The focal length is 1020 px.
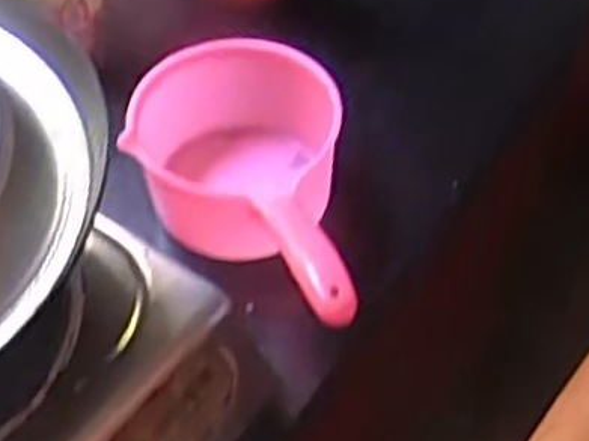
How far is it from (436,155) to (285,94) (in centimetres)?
34.3

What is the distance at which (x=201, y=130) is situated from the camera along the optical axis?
897 mm

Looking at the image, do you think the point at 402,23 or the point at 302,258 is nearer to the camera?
the point at 302,258

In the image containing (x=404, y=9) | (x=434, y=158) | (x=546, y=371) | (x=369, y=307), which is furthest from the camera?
(x=546, y=371)

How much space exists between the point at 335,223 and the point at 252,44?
15.58 inches

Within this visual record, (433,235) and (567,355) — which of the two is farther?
(567,355)

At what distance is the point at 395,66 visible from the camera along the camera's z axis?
3.475ft

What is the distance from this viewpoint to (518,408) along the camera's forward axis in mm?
1462

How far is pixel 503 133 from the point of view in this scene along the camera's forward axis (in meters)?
1.194

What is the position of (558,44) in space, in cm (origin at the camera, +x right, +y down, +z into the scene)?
(28.8, -19.3, 110.0)

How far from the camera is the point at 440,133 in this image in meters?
1.153

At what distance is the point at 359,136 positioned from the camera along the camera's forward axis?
1120mm

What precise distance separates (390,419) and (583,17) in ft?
2.029

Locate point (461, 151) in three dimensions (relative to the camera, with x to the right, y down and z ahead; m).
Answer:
(0.196, -0.081, 1.188)

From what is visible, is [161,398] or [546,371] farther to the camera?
[546,371]

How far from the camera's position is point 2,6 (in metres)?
0.681

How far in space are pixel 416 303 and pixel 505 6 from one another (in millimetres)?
433

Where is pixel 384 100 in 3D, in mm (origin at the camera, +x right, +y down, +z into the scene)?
(97, -129, 1084)

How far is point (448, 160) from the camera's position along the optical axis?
1.193 metres

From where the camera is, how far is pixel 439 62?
107.3 cm

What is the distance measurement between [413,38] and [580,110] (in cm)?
29.0

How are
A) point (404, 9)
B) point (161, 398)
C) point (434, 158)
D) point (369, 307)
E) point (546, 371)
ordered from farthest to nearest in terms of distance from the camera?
point (546, 371)
point (369, 307)
point (434, 158)
point (404, 9)
point (161, 398)

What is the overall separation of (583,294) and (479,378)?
19.0cm
